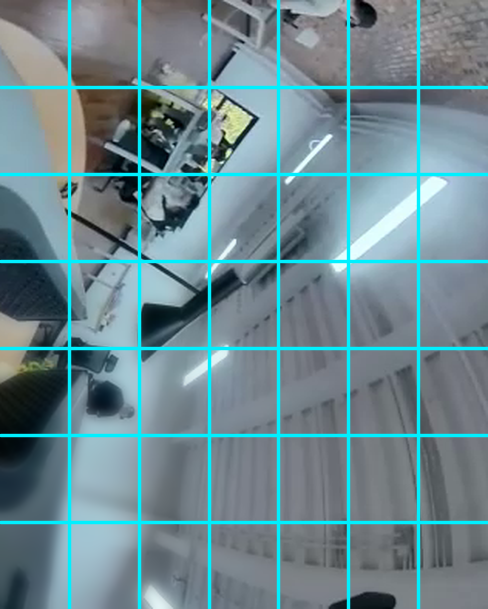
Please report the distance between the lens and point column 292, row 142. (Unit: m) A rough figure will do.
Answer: 4.5 m.
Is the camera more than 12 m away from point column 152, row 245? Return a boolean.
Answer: False
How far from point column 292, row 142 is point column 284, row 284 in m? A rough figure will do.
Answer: 3.3 m.
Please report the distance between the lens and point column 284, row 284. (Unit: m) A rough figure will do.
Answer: 3.3 m.
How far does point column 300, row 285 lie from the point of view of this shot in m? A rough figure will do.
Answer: 3.2 m.
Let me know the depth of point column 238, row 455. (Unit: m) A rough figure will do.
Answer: 2.5 m.
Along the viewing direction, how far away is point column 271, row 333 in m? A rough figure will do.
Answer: 3.3 m.
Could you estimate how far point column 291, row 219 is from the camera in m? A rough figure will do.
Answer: 3.9 m.
